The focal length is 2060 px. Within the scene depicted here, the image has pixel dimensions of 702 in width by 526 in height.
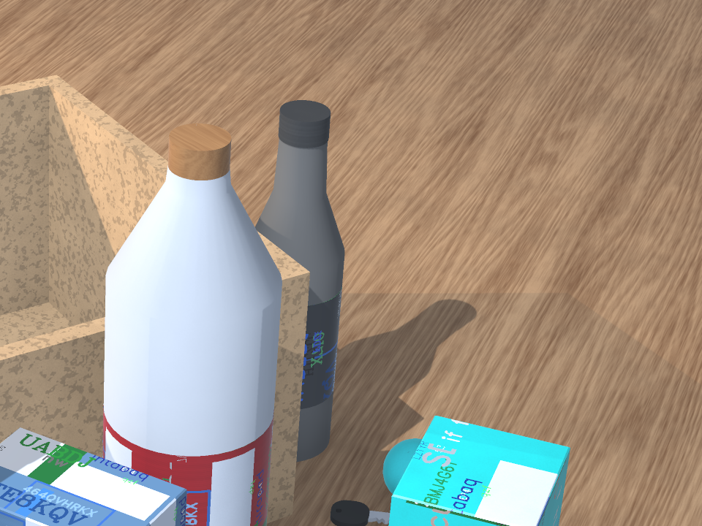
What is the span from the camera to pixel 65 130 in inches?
53.49

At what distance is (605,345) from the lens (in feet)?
4.77

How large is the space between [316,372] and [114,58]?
630 mm

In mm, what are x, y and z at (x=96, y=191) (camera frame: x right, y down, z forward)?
(-166, -47, 1342)

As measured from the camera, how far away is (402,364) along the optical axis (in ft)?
4.63

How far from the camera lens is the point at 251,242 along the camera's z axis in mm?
1009

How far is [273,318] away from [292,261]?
160 mm

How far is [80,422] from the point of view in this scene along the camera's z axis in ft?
3.67

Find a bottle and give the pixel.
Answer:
(194, 340)

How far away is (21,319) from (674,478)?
0.46 meters

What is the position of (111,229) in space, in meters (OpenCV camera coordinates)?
(-0.155, -0.022, 1.337)

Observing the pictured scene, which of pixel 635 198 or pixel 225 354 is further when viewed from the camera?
pixel 635 198

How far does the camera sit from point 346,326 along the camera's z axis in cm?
145.1

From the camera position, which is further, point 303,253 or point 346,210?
point 346,210

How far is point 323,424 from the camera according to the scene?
51.29 inches

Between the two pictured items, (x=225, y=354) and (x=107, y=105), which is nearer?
(x=225, y=354)

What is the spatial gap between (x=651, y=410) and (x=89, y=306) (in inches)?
15.15

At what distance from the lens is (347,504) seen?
1.26 metres
